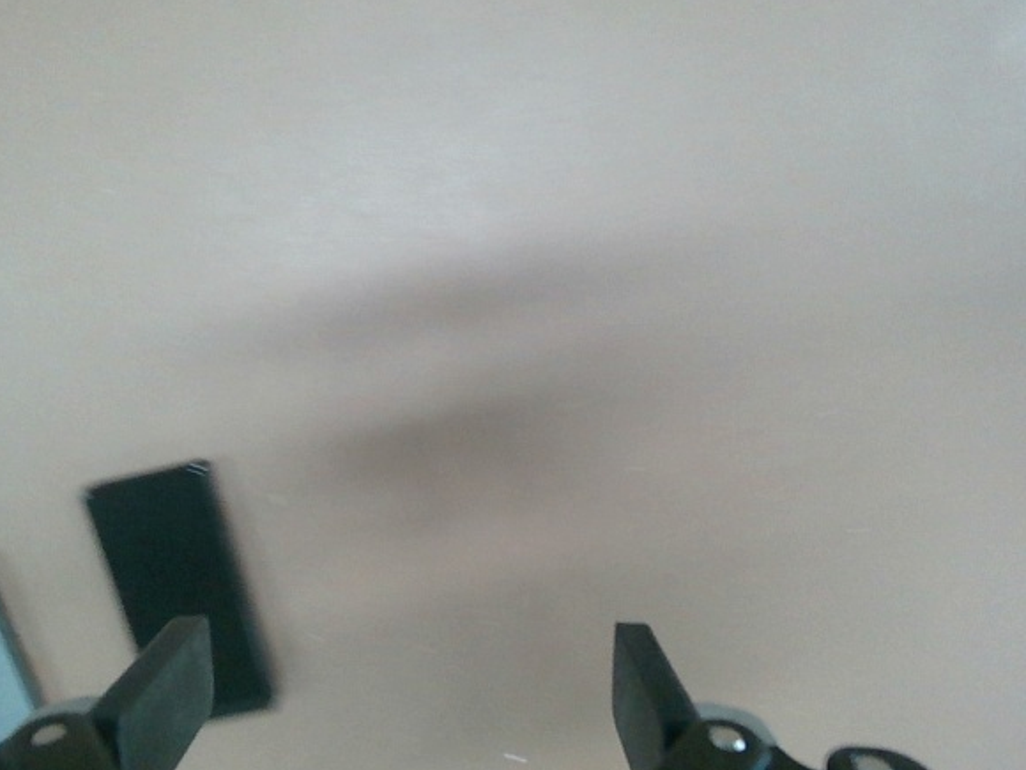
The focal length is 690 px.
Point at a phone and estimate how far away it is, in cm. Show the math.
Position in the image: (160, 519)
Edges: (124, 613), (241, 577)
Span in the image = sqrt((241 - 124)**2 + (613 - 577)**2) = 122 px
Actual span ~ 7.3 cm
Depth = focal length * actual span / span in the image = 690 * 7.3 / 122 = 41.3 cm
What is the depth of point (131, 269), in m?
0.36
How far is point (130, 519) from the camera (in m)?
0.39
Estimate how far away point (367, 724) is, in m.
0.43
